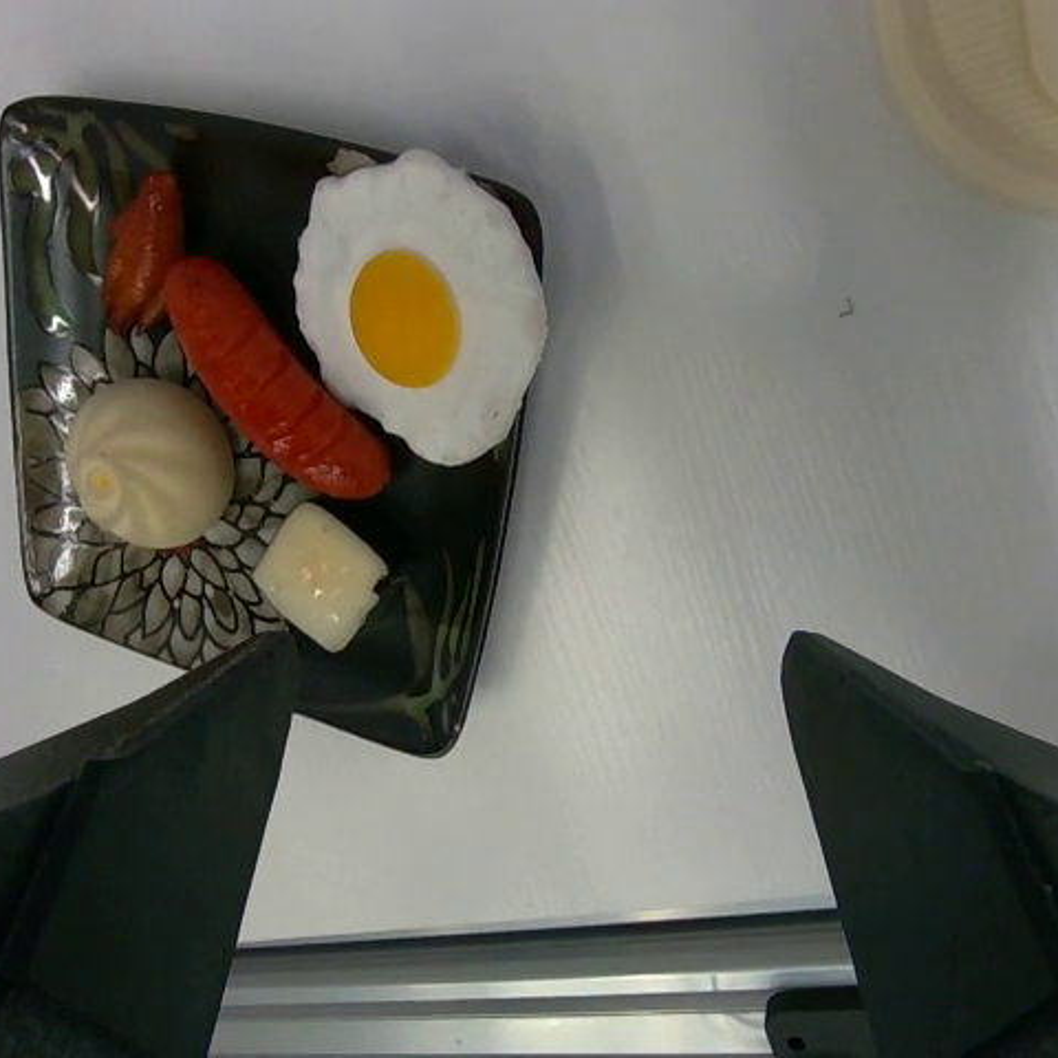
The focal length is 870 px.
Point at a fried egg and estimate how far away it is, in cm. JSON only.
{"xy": [422, 314], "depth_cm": 24.5}
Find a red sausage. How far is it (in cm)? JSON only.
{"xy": [245, 364], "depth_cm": 26.5}
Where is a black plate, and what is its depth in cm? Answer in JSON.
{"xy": [76, 155], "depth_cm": 27.3}
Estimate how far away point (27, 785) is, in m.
0.082
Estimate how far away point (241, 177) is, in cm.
26.3
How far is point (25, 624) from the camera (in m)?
0.384
